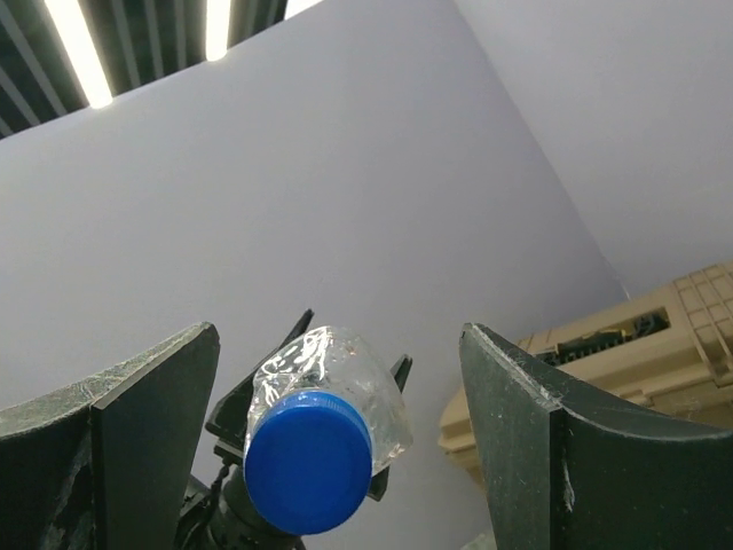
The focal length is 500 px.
Query: What depth would a depth sensor at the camera report for the tan toolbox at <688, 332>? Round it. Answer in a sentence.
Result: The tan toolbox at <688, 332> lies at roughly 51 cm from the camera.
Query: how far is the tan toolbox at <688, 332> from the spot at pixel <430, 249> in real life
Round it. Answer in a sentence.
Result: Taking depth into account, the spot at pixel <430, 249> and the tan toolbox at <688, 332> are 41 cm apart.
Query: How far is the spot at pixel <557, 144> from the spot at pixel <538, 217>? Round it. Answer in a sentence.
Result: As the crow flies, the spot at pixel <557, 144> to the spot at pixel <538, 217> is 13 cm.
Query: Which sits closer to the camera, the spot at pixel <557, 144> or the spot at pixel <535, 391>, in this frame? Answer in a sentence.
Result: Of the spot at pixel <557, 144> and the spot at pixel <535, 391>, the one in front from the camera's view is the spot at pixel <535, 391>.
Query: How much distance separates the camera from the spot at pixel <548, 59>? Round it. Answer in a sentence.
Result: The distance from the camera to the spot at pixel <548, 59> is 78 cm.
Query: What is the distance between the camera and the spot at pixel <430, 249>? Round it. Answer in a sentence.
Result: The spot at pixel <430, 249> has a depth from the camera of 83 cm.
Query: Work out which of the spot at pixel <669, 434> and the spot at pixel <172, 24> is closer to the camera. Answer in a sentence.
Result: Comparing the spot at pixel <669, 434> and the spot at pixel <172, 24>, the smaller distance from the camera belongs to the spot at pixel <669, 434>.
